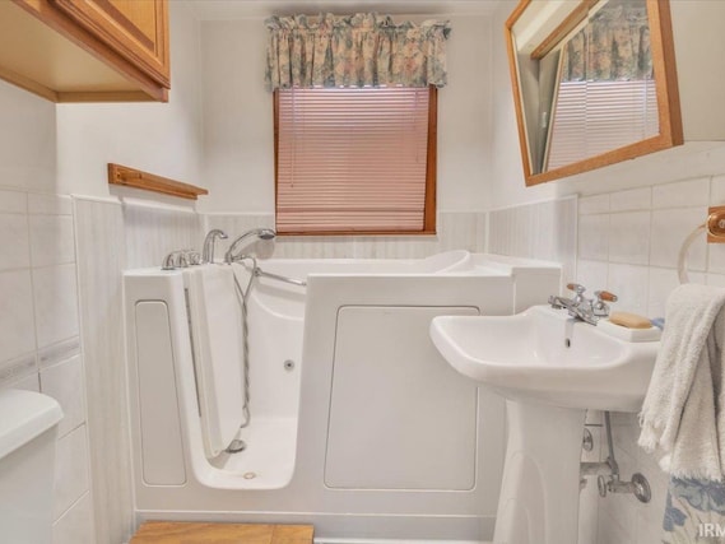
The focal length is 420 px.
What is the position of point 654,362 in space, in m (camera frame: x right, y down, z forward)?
(0.58, 0.18, 0.87)

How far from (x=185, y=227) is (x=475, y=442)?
1625 millimetres

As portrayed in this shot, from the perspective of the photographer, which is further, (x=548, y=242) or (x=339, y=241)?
(x=339, y=241)

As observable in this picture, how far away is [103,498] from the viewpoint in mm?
1294

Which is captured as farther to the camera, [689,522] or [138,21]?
[138,21]

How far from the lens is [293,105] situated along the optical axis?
2.38m

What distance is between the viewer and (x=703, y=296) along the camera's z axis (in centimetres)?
74

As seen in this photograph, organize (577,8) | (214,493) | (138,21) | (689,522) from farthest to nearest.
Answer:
1. (214,493)
2. (577,8)
3. (138,21)
4. (689,522)

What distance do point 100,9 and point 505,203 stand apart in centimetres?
188

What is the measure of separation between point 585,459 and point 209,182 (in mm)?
2226

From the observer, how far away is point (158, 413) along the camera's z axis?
1.42 meters

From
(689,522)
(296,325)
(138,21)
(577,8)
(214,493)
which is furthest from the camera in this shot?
(296,325)

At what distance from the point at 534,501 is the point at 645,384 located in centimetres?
47

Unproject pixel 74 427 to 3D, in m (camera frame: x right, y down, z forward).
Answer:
(-0.82, 0.44, 1.17)

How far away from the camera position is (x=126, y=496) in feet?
4.62

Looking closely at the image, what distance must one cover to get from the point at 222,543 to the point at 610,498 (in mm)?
1194

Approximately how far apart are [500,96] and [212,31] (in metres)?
1.63

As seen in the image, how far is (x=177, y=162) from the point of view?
2011 millimetres

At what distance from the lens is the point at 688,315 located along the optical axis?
2.49 feet

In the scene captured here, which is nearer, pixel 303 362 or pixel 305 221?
pixel 303 362

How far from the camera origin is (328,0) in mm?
2195

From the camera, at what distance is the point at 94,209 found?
1.27 metres

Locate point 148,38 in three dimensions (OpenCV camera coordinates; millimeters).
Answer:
(-515, -560, 994)
